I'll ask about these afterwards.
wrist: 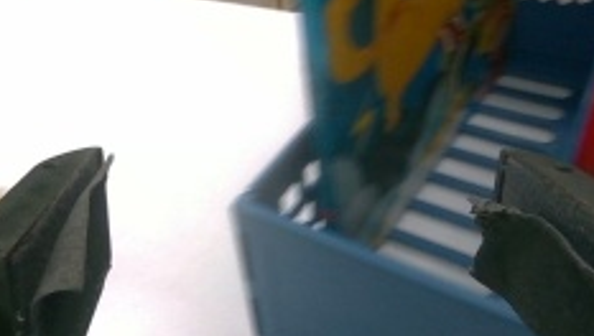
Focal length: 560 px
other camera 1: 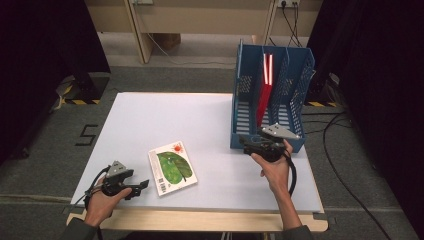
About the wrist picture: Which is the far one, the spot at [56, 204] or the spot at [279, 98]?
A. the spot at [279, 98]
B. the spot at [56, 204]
A. the spot at [279, 98]
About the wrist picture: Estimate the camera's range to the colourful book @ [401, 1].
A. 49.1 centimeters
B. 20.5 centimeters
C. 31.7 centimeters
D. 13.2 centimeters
B. 20.5 centimeters
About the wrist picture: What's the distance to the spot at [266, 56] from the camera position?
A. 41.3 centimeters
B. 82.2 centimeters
A. 41.3 centimeters
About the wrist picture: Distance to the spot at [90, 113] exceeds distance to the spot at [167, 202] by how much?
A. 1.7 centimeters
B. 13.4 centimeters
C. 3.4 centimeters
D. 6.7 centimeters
D. 6.7 centimeters
